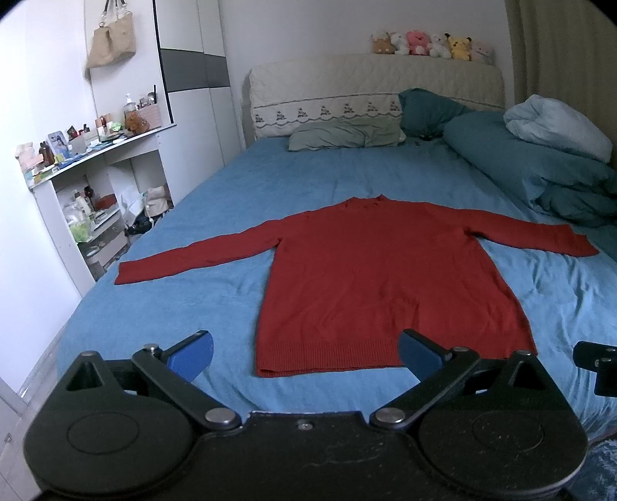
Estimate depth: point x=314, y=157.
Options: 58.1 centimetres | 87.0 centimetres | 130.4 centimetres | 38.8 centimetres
130.4 centimetres

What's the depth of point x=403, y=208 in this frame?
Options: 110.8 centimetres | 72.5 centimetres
72.5 centimetres

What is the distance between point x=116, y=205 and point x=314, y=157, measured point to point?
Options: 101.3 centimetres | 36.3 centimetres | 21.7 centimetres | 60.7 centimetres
101.3 centimetres

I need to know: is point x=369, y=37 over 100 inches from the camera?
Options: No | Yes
No

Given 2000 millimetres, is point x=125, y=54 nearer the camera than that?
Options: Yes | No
Yes

